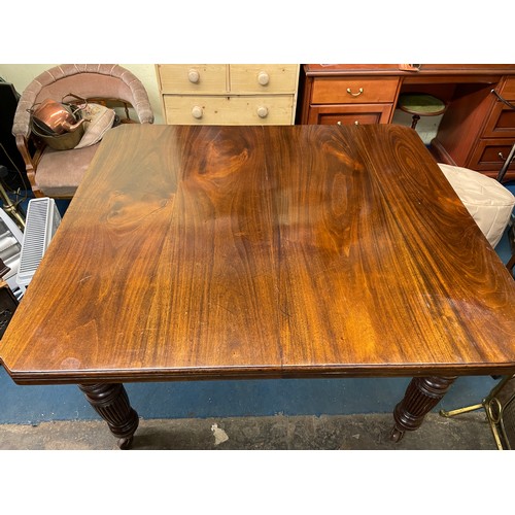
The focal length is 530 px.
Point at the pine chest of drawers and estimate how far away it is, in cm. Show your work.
Location: (229, 94)
Edge pixels: (160, 92), (296, 94)
Span in pixels = √((296 − 160)² + (94 − 92)²) = 136 px
True span ≈ 82.8 cm
Depth = focal length × true span ÷ span in pixels = 530 × 82.8 ÷ 136 = 322.7 cm
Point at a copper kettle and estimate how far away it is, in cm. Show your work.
Location: (57, 116)
Edge pixels: (36, 108), (78, 127)
Span in pixels = √((78 − 36)² + (127 − 108)²) = 46 px
True span ≈ 25.9 cm
Depth = focal length × true span ÷ span in pixels = 530 × 25.9 ÷ 46 = 298.4 cm
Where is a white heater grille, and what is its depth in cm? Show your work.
Location: (36, 236)
Edge pixels: (22, 285), (47, 198)
Span in pixels = √((47 − 22)² + (285 − 198)²) = 91 px
True span ≈ 45.8 cm
Depth = focal length × true span ÷ span in pixels = 530 × 45.8 ÷ 91 = 266.7 cm
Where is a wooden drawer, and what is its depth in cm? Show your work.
Location: (229, 109)
Edge pixels: (165, 109), (292, 109)
Span in pixels = 292 − 165 = 127 px
True span ≈ 78.8 cm
Depth = focal length × true span ÷ span in pixels = 530 × 78.8 ÷ 127 = 328.9 cm
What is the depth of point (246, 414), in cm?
245.2
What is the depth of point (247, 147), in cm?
238.5
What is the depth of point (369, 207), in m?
2.097
